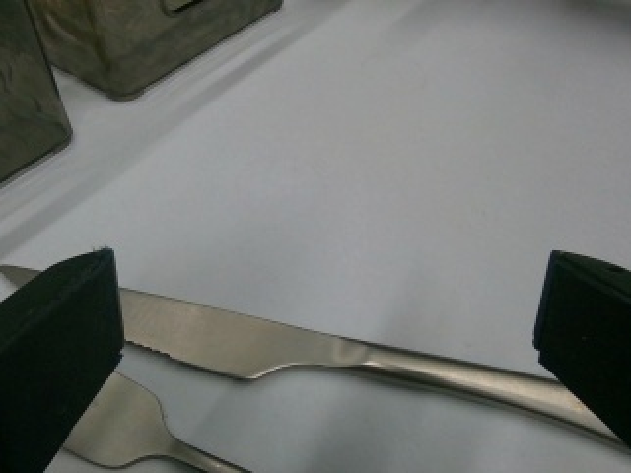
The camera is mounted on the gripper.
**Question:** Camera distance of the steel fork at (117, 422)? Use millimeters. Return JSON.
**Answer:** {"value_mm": 120}

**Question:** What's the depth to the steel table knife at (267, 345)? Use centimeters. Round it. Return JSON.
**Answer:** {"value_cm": 14}

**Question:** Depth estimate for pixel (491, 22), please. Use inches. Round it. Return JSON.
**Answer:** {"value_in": 13}

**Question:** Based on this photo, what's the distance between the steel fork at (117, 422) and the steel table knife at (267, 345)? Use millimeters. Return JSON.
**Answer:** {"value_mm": 49}

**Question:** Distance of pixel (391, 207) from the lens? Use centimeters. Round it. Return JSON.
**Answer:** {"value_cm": 19}

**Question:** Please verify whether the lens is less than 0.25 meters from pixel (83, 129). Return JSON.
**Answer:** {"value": true}

